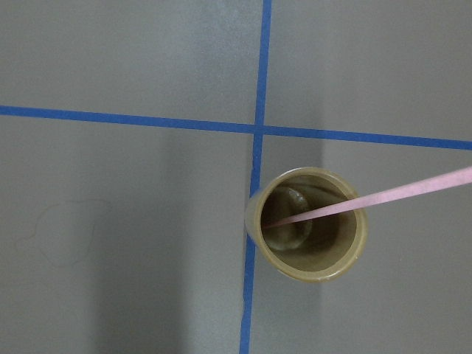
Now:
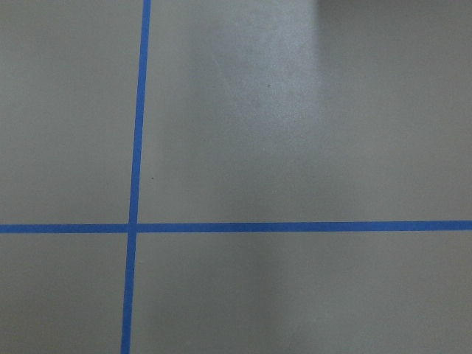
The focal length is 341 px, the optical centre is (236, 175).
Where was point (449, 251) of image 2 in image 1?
[201, 148]
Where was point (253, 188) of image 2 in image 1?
[22, 73]
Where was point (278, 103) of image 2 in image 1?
out of view
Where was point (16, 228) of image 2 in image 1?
out of view
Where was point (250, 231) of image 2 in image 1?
[13, 115]
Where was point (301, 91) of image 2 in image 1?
out of view
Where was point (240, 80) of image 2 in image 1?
out of view
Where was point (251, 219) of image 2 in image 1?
[16, 103]
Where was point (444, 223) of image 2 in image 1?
[201, 123]
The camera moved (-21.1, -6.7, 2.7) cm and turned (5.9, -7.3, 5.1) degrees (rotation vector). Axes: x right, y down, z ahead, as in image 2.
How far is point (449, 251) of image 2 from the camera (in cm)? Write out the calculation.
Match in image 1: (201, 148)
Lens distortion: small
Corrected for the turn = (201, 148) rotated by (-5.9, 7.3, -5.1) degrees = (244, 184)
Disparity in x = 244 - 449 = -205 px
Pixels from centre = 244 - 236 = 8 px
Depth = (focal length * move right - pixels from centre * move ahead) / disparity = (341 * (-21.1) - 8 * 2.7) / (-205) = (-7195.1 - 21.6) / (-205) = -7216.7 / (-205) = 35.2 cm
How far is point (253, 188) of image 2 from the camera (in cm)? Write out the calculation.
Match in image 1: (22, 73)
Lens distortion: small
Corrected for the turn = (22, 73) rotated by (-5.9, 7.3, -5.1) degrees = (76, 131)
Disparity in x = 76 - 253 = -177 px
Pixels from centre = 76 - 236 = -160 px
Depth = (focal length * move right - pixels from centre * move ahead) / disparity = (341 * (-21.1) - (-160) * 2.7) / (-177) = (-7195.1 - (-432)) / (-177) = -6763.1 / (-177) = 38.2 cm
